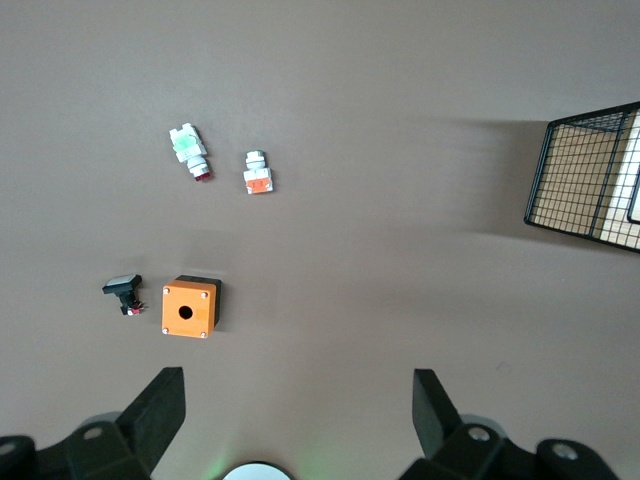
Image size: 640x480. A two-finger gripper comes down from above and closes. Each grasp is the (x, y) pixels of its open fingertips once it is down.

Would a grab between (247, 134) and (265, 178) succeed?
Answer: No

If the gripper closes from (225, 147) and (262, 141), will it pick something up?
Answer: No

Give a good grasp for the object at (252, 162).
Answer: [[241, 175], [277, 169]]

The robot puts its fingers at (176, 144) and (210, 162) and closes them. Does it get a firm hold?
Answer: No

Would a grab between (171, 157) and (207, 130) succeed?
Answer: Yes

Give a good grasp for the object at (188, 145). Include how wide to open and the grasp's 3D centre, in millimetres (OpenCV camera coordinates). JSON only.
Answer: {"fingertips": [[176, 160], [210, 145]], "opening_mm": 58, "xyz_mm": [-199, -140, 594]}

